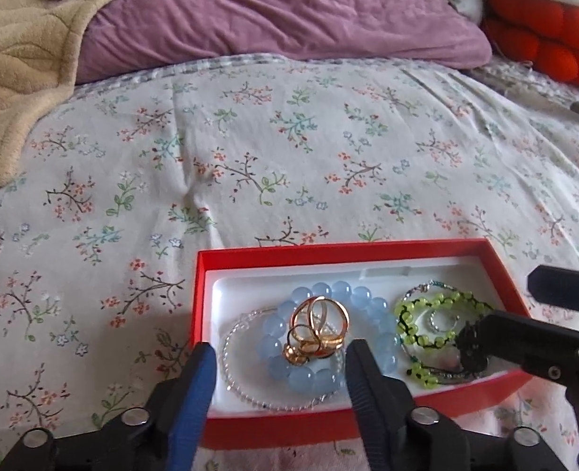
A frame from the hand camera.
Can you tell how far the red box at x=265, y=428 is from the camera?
5.1 in.
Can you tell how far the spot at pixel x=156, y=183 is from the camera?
11.7 in.
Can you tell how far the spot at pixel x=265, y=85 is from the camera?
15.0 in.
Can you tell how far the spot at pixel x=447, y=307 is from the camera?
7.2 in.
